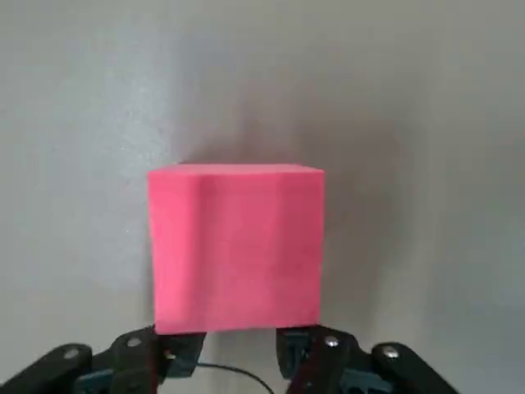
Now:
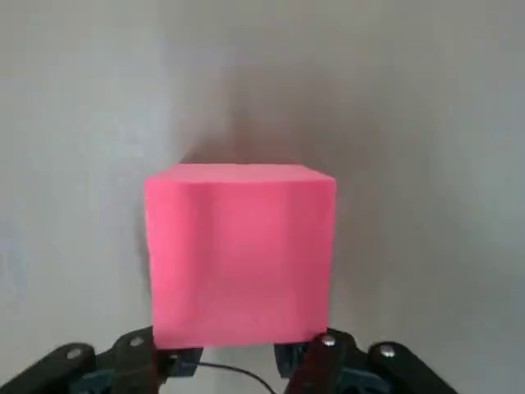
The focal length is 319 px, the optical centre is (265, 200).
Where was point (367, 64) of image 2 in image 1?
out of view
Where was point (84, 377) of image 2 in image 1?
on the gripper
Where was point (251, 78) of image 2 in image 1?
out of view
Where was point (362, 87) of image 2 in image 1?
out of view
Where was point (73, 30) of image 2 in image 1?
out of view
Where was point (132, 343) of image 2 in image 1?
on the gripper
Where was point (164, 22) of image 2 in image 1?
out of view
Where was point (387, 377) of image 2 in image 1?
on the gripper
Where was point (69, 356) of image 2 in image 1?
on the gripper
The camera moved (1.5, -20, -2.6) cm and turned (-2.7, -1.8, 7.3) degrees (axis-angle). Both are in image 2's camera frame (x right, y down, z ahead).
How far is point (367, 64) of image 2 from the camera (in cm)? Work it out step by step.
In image 1: out of view, so can't triangulate
Depth by eye ≈ 15.8 cm
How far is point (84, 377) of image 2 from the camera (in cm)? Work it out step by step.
In image 1: it moves with the camera, so can't triangulate
Depth by eye ≈ 9.1 cm
